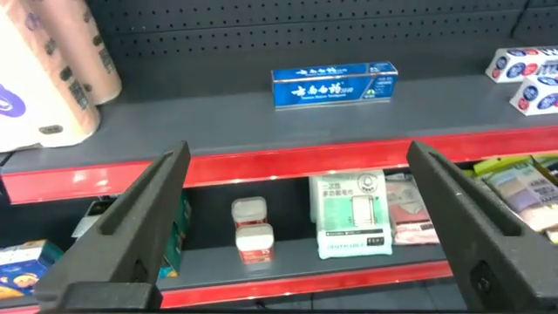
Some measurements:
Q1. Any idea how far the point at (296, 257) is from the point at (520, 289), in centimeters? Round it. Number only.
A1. 65

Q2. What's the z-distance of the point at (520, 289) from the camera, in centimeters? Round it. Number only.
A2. 7

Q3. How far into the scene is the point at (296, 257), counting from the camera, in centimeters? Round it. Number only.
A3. 69

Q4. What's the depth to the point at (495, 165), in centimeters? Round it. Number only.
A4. 83

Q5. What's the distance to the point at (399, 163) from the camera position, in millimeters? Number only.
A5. 369

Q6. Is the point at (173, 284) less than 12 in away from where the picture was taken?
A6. Nope

